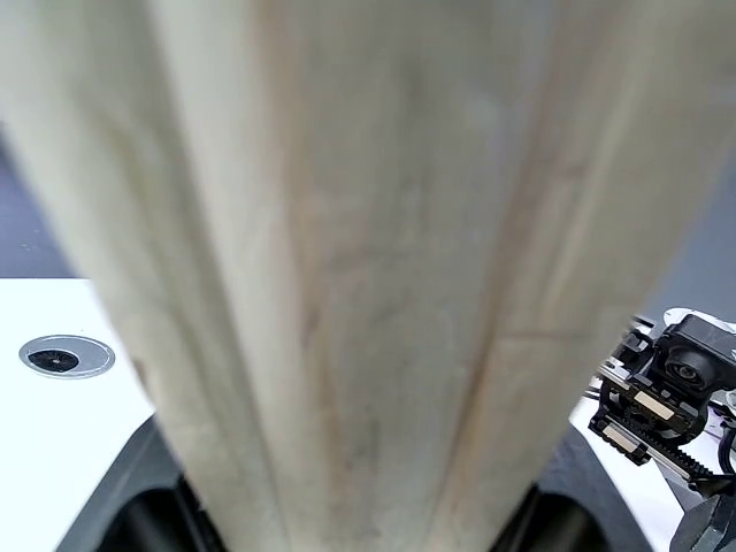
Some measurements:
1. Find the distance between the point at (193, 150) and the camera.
I'd say 0.04 m.
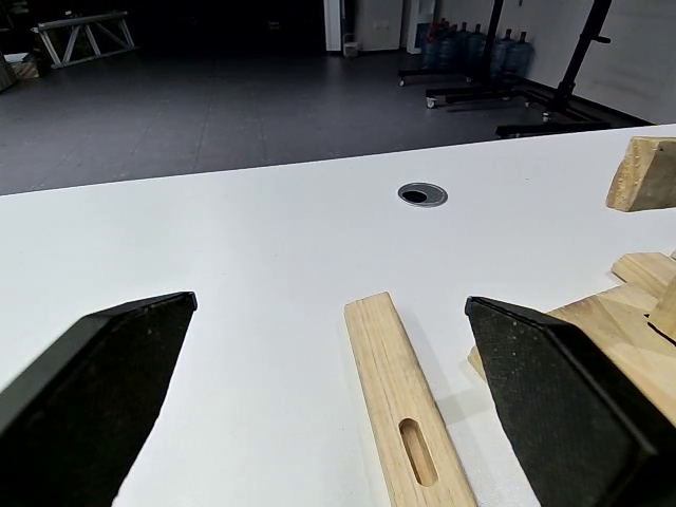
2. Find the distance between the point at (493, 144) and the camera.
I'd say 0.49 m.
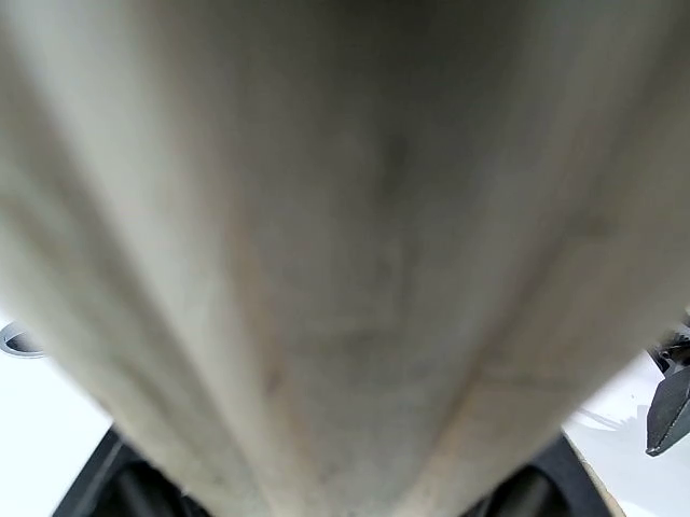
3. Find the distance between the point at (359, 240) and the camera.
I'd say 0.05 m.
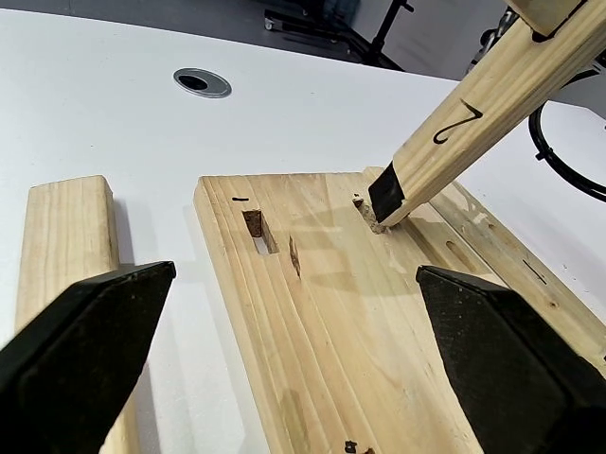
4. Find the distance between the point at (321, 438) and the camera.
I'd say 0.12 m.
